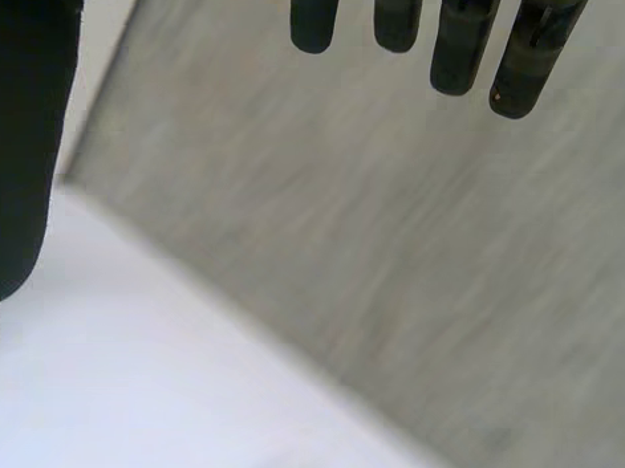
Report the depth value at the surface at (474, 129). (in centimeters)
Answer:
60.7 centimetres
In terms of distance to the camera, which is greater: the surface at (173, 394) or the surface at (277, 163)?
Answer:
the surface at (277, 163)
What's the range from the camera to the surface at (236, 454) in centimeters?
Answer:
44.8 centimetres
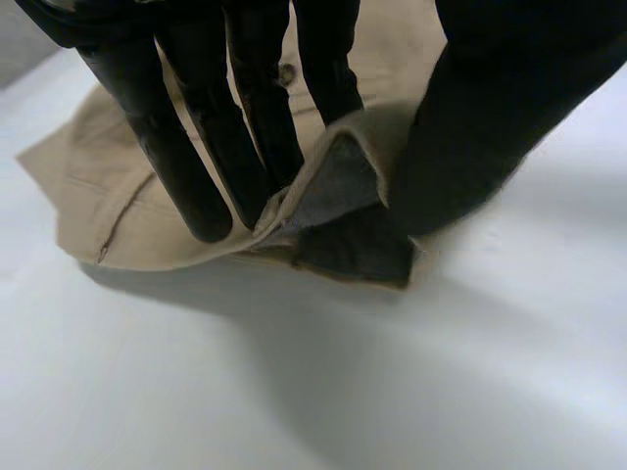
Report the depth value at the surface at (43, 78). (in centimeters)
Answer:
58.3 centimetres
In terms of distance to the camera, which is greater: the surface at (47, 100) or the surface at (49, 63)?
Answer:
the surface at (49, 63)
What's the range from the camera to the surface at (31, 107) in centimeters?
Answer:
52.8 centimetres
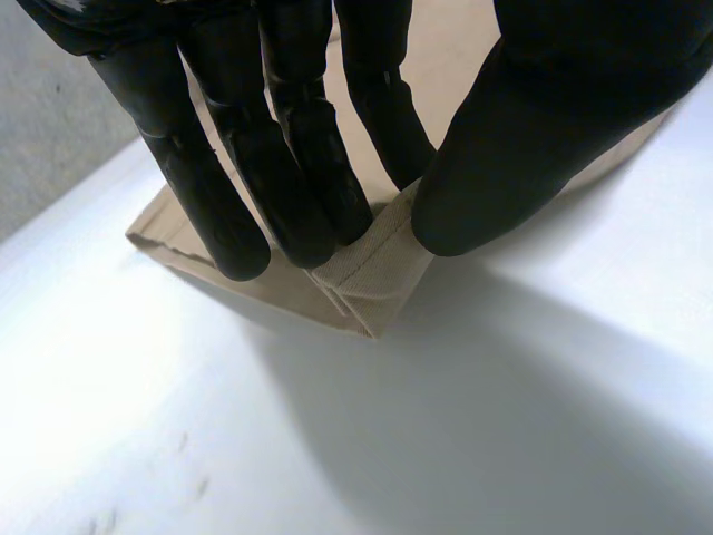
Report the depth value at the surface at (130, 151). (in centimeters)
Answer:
59.7 centimetres
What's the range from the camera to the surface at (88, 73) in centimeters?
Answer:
56.0 centimetres
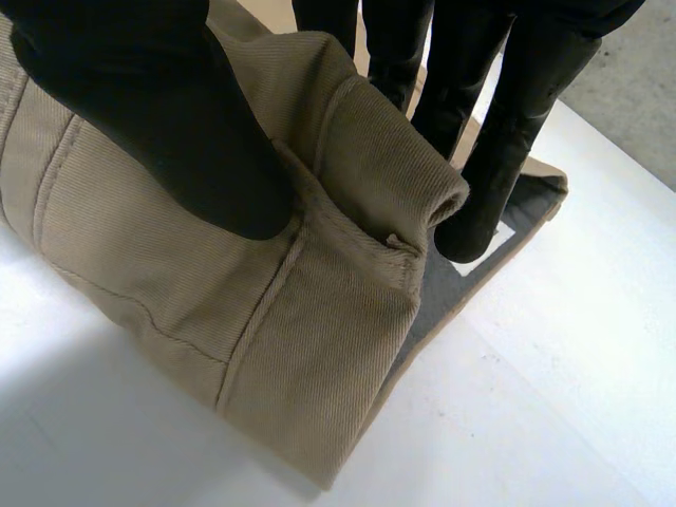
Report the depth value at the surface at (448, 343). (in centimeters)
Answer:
19.7 centimetres
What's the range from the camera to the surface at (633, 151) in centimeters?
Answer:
58.4 centimetres
